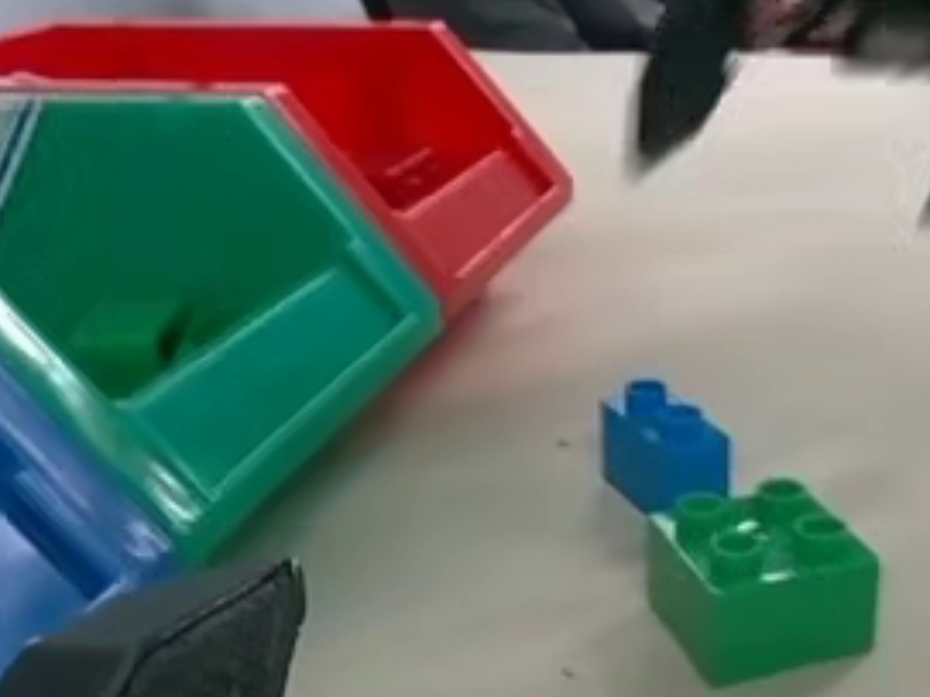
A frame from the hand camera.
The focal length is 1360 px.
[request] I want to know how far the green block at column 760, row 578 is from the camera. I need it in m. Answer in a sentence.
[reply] From the lens, the green block at column 760, row 578 is about 0.234m away.
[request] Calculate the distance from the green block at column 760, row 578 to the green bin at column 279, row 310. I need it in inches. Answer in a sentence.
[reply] The segment joining the green block at column 760, row 578 and the green bin at column 279, row 310 has a length of 4.7in.
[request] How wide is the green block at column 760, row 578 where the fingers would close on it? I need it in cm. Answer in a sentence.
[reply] The real width of the green block at column 760, row 578 is roughly 4.2cm.
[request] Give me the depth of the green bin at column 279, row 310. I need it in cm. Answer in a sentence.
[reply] From the lens, the green bin at column 279, row 310 is about 27.9cm away.
